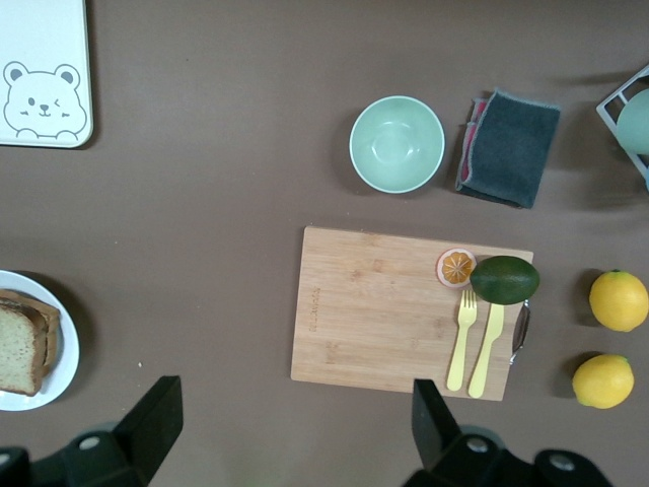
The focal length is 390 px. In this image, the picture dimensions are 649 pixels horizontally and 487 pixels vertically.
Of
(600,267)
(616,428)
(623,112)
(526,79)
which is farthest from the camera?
(616,428)

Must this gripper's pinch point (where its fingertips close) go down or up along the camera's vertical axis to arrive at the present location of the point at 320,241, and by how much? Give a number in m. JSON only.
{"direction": "up", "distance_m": 0.064}

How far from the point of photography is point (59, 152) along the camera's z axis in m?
0.56

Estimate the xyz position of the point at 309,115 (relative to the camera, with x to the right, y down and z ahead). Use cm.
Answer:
(-2.4, -17.9, 54.0)

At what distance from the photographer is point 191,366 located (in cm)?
61.2

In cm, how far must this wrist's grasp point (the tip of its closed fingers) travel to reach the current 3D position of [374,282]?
40.9

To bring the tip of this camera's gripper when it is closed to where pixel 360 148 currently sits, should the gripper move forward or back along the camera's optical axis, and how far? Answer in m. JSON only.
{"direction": "forward", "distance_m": 0.359}

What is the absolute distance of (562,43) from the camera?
20.32 inches

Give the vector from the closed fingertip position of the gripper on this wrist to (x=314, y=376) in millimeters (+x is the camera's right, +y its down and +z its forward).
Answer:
(-8, 140, 431)

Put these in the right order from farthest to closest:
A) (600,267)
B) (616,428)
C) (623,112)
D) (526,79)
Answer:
(616,428) > (600,267) > (526,79) > (623,112)

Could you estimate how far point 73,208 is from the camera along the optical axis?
57.0 centimetres

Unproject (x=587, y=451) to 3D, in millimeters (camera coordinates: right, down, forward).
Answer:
(418, 332, 623)

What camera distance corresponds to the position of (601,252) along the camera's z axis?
564 millimetres

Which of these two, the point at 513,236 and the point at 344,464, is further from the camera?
the point at 344,464

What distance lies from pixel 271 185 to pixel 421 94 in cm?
24.1

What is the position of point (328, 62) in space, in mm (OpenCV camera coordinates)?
(1, -247, 527)

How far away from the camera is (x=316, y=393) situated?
61.5cm

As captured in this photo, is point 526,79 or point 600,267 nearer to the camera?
point 526,79

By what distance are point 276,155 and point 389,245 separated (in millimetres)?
203

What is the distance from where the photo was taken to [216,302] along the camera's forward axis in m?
0.59

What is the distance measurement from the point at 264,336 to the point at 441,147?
371 mm

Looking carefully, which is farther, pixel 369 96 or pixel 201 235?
pixel 201 235

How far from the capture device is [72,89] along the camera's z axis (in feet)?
1.75

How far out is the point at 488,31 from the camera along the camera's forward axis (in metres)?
0.52

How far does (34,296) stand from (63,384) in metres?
0.14

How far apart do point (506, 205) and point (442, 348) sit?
0.746 ft

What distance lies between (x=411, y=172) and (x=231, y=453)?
1.723ft
